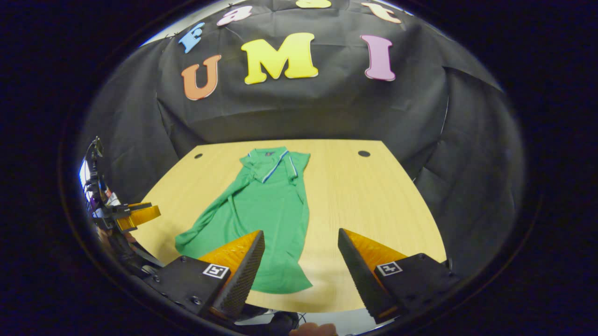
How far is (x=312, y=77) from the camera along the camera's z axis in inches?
21.33

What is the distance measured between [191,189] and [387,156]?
82.1 centimetres

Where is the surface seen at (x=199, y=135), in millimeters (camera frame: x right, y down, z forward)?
(-617, -257, 747)

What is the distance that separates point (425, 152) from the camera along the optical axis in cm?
66.7

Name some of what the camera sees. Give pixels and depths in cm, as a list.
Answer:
- shirt [261,205]: 39.7 cm

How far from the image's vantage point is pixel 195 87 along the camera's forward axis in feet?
1.826

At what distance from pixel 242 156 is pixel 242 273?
0.628 meters

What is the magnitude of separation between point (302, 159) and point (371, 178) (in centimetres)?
26.9

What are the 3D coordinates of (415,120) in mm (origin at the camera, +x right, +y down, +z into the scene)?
(617, -317, 575)

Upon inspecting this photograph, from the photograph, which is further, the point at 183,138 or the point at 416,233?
the point at 183,138

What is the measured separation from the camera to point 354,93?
567 millimetres

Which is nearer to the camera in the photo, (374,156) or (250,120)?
(374,156)

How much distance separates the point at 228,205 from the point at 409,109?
92.5 centimetres

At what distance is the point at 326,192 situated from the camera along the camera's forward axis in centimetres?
43.0

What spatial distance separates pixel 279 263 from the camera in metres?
0.259

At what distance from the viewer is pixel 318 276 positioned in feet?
0.756

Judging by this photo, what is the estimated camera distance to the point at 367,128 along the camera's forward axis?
677mm

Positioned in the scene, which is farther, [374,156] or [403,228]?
[374,156]
